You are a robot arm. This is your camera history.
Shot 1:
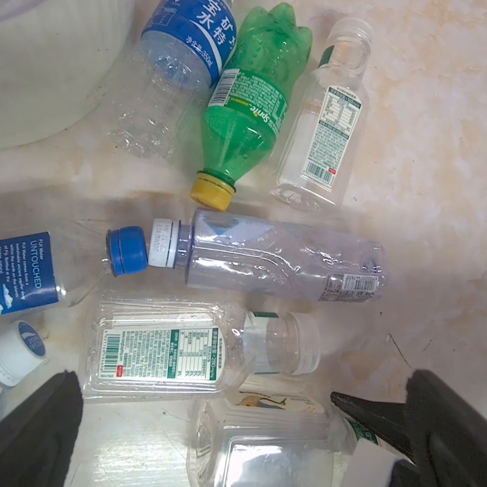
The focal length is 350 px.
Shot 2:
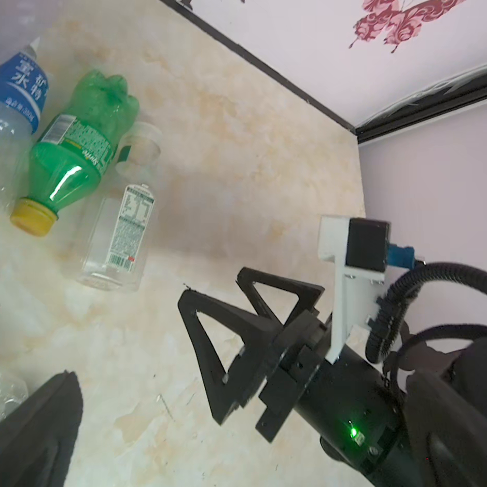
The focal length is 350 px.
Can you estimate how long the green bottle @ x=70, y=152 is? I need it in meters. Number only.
0.162
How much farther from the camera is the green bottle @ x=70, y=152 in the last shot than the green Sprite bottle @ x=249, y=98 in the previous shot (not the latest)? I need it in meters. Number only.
0.043
